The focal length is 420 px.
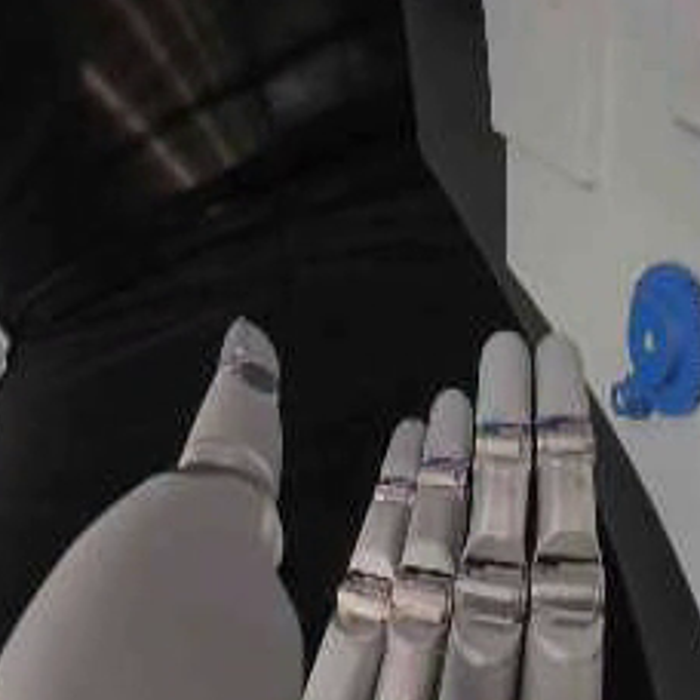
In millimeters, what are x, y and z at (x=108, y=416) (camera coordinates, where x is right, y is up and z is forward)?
(-642, -114, 981)

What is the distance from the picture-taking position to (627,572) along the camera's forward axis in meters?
0.240

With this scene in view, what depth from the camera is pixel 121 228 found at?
51.59 inches

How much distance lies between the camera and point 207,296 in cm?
120.9

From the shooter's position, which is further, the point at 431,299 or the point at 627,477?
the point at 431,299

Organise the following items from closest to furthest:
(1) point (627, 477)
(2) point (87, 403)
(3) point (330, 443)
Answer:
1. (1) point (627, 477)
2. (3) point (330, 443)
3. (2) point (87, 403)

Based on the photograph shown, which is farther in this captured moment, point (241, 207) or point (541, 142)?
point (241, 207)

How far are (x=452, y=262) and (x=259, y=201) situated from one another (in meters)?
0.632

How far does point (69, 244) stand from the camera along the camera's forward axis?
1305 mm

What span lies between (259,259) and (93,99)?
66.5 centimetres

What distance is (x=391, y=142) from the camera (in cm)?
125.3

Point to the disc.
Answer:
(667, 339)

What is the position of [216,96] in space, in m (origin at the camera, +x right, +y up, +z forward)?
(-0.358, 0.616, 1.138)

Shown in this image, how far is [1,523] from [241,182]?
1.093 metres

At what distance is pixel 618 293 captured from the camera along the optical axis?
22.7 cm

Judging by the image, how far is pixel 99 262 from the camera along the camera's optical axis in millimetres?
1362

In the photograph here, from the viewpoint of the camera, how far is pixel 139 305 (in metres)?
1.294

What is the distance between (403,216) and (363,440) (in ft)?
2.244
